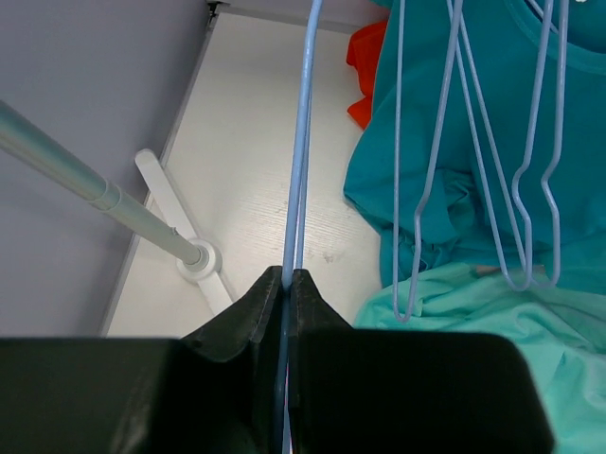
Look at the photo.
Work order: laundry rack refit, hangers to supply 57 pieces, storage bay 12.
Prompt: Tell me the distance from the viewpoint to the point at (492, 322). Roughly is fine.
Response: Roughly 438 mm

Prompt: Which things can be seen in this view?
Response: There are pale blue hangers, teal, light green and red fabrics, a pole with a white foot, a pale floor, a grey wall and black gripper fingers.

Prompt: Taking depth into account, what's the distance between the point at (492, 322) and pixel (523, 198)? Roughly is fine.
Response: Roughly 150 mm

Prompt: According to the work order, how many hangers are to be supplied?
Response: 57 pieces

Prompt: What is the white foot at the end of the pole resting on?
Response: The white foot is resting on the pale floor.

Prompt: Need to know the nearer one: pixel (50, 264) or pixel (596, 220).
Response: Pixel (596, 220)

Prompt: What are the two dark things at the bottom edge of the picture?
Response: Gripper fingers

